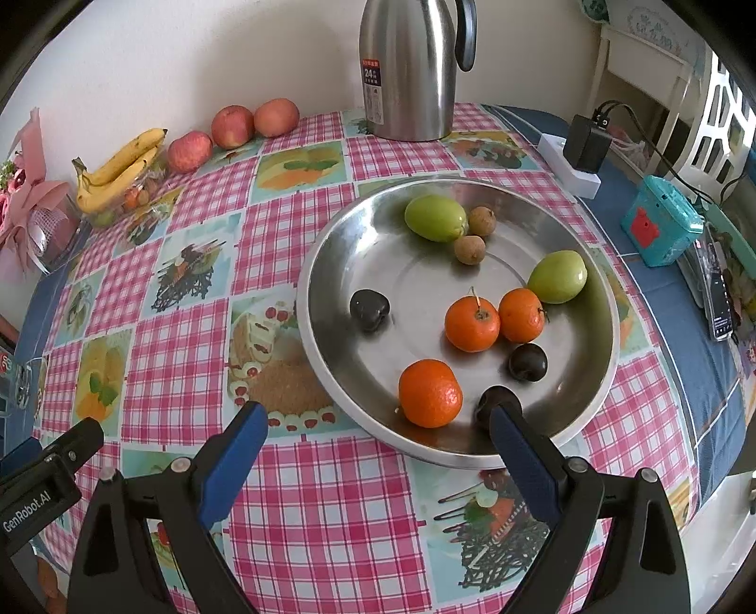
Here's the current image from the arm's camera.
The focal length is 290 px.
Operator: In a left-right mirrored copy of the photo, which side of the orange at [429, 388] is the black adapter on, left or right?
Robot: left
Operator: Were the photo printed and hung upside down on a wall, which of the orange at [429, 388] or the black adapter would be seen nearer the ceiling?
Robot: the orange
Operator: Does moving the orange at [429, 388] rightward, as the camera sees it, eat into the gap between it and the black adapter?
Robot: yes
